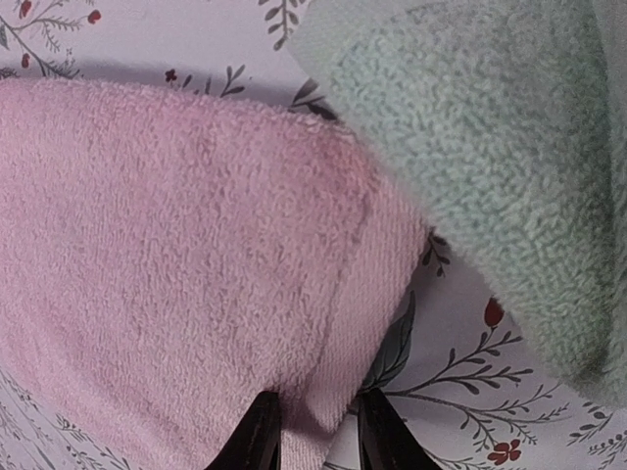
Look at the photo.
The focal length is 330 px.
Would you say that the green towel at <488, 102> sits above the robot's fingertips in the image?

Yes.

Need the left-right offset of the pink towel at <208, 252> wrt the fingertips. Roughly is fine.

Close to 3 cm left.

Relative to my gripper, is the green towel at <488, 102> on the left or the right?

right

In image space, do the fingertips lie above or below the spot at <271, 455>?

The fingertips appear above the spot at <271, 455> in the frame.

